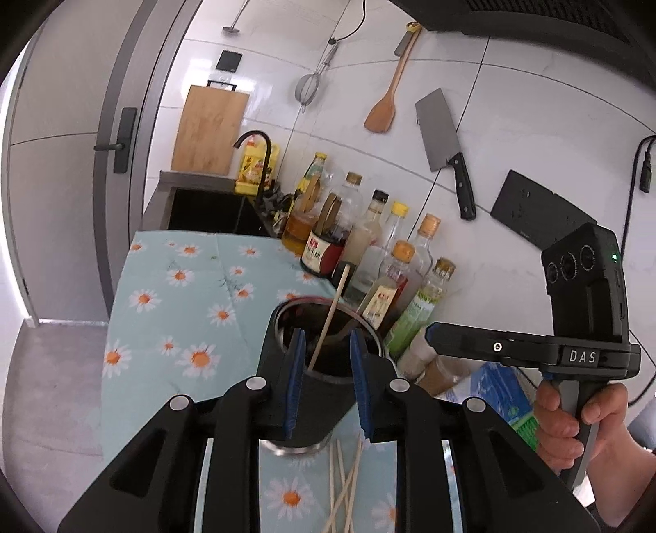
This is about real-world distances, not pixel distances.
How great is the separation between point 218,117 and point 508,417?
1.207 meters

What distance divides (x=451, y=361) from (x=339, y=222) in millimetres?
374

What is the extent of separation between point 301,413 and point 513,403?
0.300 m

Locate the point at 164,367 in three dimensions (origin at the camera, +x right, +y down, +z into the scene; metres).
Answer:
(-0.222, 0.125, 0.272)

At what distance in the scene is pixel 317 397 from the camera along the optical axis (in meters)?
0.179

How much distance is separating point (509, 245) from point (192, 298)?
0.540 m

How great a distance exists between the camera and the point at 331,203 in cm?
54.4

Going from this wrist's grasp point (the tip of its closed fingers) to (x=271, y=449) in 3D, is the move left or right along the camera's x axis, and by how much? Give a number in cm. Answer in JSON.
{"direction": "left", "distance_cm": 6.7}

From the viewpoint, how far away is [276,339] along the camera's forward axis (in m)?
0.196

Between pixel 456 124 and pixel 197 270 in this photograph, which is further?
pixel 197 270

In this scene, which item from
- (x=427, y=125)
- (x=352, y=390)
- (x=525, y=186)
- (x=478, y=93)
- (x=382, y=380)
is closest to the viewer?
(x=382, y=380)

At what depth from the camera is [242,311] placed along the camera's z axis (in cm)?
42.5

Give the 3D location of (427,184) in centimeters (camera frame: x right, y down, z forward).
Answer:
(19.5, -17.9, 45.7)

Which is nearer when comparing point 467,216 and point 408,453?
point 408,453

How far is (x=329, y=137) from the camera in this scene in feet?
2.440

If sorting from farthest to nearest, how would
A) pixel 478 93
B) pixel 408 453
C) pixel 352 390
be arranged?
pixel 478 93, pixel 352 390, pixel 408 453

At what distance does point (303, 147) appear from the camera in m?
0.893

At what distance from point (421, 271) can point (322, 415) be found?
300 millimetres

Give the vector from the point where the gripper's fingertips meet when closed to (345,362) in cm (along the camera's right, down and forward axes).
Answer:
(1.7, 5.7, 12.0)

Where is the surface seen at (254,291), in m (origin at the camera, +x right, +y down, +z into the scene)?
(-0.149, 0.034, 0.486)

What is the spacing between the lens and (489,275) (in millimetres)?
358

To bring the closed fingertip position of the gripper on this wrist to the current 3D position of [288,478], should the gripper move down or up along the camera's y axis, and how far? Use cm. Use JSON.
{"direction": "down", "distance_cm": 19.5}

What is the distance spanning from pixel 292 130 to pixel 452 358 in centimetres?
106.3

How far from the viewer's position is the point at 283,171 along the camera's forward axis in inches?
40.79

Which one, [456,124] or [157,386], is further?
[456,124]

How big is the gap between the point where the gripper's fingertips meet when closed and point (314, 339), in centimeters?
13.7

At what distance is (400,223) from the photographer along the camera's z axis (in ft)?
1.533
